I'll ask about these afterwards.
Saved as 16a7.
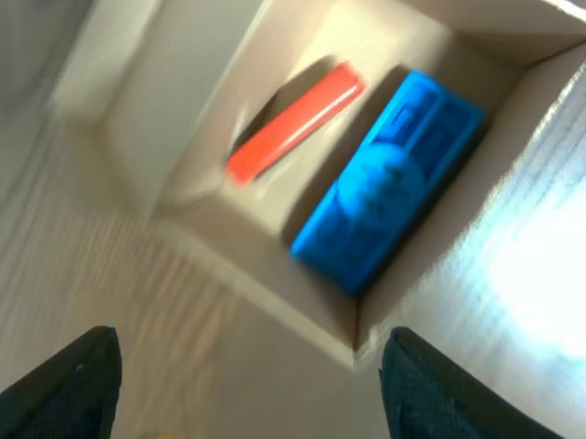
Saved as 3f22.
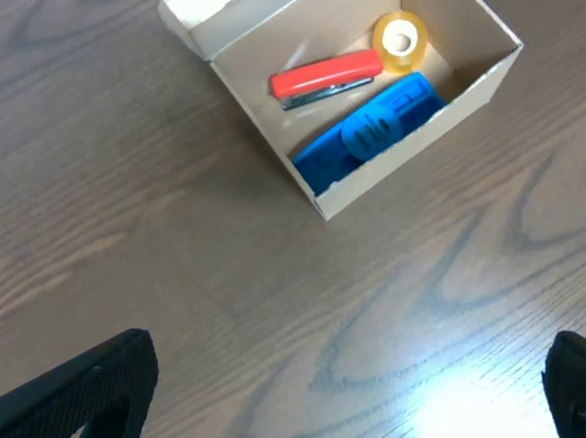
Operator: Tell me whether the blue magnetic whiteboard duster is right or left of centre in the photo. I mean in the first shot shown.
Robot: right
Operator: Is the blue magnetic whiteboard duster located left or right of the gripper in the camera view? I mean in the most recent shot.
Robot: right
